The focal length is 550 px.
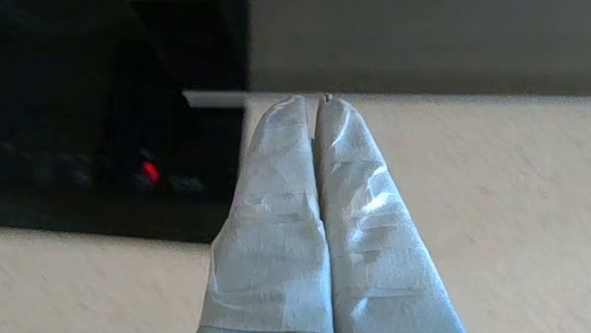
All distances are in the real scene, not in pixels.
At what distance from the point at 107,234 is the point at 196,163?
0.079m

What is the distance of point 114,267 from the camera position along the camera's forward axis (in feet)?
1.199

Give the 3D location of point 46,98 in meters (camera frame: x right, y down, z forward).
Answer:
(-0.188, -0.051, 0.390)

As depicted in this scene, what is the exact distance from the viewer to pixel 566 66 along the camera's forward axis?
336 mm

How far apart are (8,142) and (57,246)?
0.291ft

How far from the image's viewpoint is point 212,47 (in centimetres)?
32.3

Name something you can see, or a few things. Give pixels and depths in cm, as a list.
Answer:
- pale speckled tabletop (560, 246): 36.3 cm
- flat black cooktop panel (9, 94): 39.3 cm
- small red light (147, 172): 37.4 cm

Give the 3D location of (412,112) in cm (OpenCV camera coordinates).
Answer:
(8.1, -3.8, 38.3)

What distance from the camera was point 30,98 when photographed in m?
0.391

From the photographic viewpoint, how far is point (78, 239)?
1.213 ft

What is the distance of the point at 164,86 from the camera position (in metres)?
0.384

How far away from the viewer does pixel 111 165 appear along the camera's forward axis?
377mm

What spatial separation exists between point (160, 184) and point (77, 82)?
0.339ft

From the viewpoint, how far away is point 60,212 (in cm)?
37.4

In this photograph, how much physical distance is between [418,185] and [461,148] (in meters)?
0.040
